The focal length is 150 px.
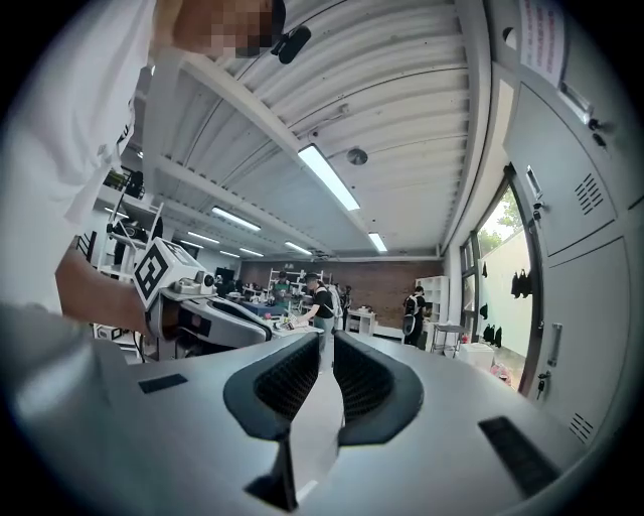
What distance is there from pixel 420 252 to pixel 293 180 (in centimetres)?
390.3

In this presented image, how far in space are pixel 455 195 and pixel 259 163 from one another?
3028 mm

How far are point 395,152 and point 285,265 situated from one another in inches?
163.35

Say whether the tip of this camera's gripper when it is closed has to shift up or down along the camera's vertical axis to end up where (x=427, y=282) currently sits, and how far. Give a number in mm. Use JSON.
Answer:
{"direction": "down", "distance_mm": 615}

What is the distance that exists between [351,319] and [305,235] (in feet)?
9.733

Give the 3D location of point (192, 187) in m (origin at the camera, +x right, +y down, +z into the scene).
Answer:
(-2.753, -1.455, 2.469)

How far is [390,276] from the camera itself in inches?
167.76

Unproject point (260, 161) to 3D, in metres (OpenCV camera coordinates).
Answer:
(-0.907, -1.374, 1.901)

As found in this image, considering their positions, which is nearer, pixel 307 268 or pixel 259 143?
pixel 259 143

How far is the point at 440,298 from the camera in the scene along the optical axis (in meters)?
2.926

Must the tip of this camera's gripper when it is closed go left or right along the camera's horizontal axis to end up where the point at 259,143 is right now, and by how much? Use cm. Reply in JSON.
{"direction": "left", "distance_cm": 79.9}

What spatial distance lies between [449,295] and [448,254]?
0.982 m

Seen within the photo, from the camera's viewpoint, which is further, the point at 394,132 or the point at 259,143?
the point at 259,143

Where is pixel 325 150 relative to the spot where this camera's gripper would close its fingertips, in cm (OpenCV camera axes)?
(4.0, -134.6, 152.9)

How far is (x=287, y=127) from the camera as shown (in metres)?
1.355

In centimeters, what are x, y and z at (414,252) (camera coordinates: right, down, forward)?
(268.9, -12.5, 408.6)

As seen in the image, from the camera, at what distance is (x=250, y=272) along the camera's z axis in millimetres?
5075

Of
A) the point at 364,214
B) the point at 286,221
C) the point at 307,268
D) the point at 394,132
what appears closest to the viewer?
the point at 394,132

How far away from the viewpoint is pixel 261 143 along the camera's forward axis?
157.7 cm

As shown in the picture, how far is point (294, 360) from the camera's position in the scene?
72 mm

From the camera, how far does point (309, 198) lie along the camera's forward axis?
2.704m

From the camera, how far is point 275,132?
1248 mm

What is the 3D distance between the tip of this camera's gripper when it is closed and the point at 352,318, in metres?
4.860

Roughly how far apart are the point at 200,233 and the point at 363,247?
5215 millimetres

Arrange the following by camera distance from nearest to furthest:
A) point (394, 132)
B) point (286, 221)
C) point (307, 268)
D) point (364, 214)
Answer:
point (394, 132), point (364, 214), point (286, 221), point (307, 268)

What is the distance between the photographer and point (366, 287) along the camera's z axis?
14.695 feet

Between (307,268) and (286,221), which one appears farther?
(307,268)
